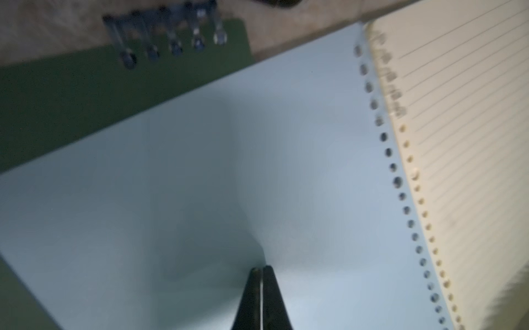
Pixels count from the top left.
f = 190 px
**If the dark green notebook near 65,95 slid into the lined page near 450,48, which way would the lined page near 450,48 get knocked from the camera's view, right or left?**
right

**Assuming the lined page near 450,48 and the dark green notebook near 65,95 were identical in real size, which would cover more pixels, the lined page near 450,48 or the dark green notebook near 65,95?**
the dark green notebook

**Tap the dark green notebook near 65,95 on its left side, camera view. Does the dark green notebook near 65,95 end up farther or closer, relative to the lined page near 450,48?**
closer

